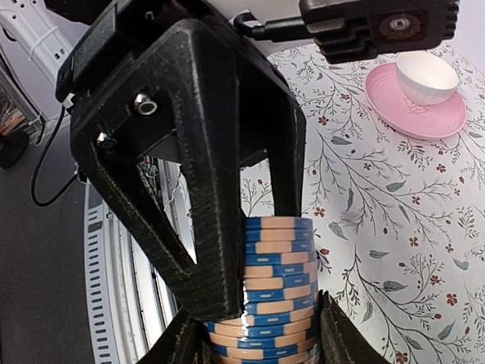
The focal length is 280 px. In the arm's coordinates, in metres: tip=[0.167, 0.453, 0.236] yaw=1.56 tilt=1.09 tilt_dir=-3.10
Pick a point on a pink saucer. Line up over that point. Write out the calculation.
Pink saucer: at (424, 122)
Spot straight below the gripper: (260, 308)
Error right in the image ≈ 0.266 m
Error up in the image ≈ 0.289 m
Image right, in the arm's axes = (cos(yaw), sin(yaw)) = (cos(1.56), sin(1.56)) = (0.011, 1.000)
Image up, in the arm's axes = (-sin(yaw), cos(yaw)) = (-1.000, 0.011)
Move = error right × image right + error up × image up = 0.266 × (0.011, 1.000) + 0.289 × (-1.000, 0.011) = (-0.286, 0.269) m
Goal = tip + move = (0.167, 0.453) + (-0.286, 0.269) = (-0.119, 0.722) m
Length of the move = √((-0.286)² + 0.269²) = 0.393 m
Lined up before moving (within 0.02 m)? 0.393 ≥ 0.02, so no
